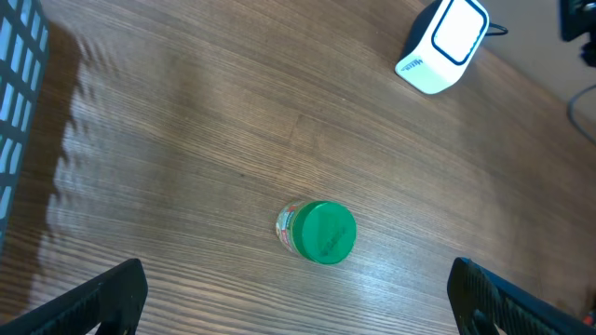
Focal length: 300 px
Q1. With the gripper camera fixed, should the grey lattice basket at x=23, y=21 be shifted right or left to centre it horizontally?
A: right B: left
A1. A: right

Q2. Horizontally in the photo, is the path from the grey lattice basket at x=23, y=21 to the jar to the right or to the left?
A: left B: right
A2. B: right

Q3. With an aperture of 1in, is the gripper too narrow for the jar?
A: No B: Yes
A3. B: Yes

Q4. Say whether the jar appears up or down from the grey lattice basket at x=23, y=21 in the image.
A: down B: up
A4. A: down

